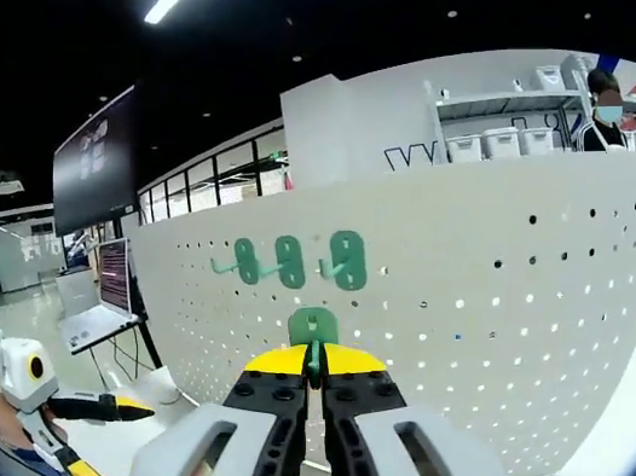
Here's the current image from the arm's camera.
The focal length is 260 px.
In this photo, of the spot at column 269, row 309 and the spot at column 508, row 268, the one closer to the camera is the spot at column 508, row 268.
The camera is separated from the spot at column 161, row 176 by 5.083 meters.
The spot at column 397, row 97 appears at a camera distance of 2.324 meters.
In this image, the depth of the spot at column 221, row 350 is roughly 0.293 meters.
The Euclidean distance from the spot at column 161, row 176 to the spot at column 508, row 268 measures 6.402 meters.
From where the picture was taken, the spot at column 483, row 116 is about 1.890 meters away.
